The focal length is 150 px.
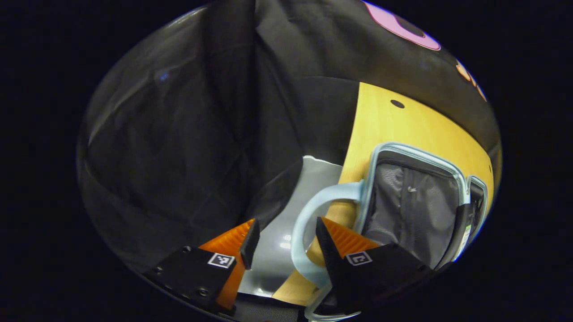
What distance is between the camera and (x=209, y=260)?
51 millimetres

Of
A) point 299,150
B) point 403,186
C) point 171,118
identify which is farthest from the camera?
point 299,150

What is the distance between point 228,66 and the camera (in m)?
0.275

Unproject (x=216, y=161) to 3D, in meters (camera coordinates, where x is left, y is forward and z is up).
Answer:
(0.197, 0.372, 0.007)

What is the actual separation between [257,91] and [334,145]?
0.520 m

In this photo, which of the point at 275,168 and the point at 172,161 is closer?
the point at 172,161

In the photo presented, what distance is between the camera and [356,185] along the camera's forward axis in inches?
6.27

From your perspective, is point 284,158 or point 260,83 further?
point 284,158

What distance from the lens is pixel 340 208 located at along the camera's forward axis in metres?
0.187

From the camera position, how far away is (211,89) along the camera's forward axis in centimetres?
27.3

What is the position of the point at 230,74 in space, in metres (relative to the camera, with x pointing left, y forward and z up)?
(0.153, 0.296, 0.276)

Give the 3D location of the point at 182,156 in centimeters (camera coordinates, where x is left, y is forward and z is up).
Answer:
(24.8, 27.6, 1.9)

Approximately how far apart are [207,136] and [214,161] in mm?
84

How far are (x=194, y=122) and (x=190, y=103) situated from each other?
5.6 cm

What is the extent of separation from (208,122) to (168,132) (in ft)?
0.360

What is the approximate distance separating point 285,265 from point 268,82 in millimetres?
974

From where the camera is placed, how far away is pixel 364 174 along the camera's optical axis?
0.727 ft

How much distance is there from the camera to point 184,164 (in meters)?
0.286

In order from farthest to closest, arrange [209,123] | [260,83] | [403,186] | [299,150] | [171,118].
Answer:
1. [299,150]
2. [260,83]
3. [209,123]
4. [171,118]
5. [403,186]

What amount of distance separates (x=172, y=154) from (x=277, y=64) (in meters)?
0.492

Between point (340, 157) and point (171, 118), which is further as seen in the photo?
point (340, 157)

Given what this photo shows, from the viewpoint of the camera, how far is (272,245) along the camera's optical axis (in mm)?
653

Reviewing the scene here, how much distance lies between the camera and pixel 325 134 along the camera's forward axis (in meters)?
0.719
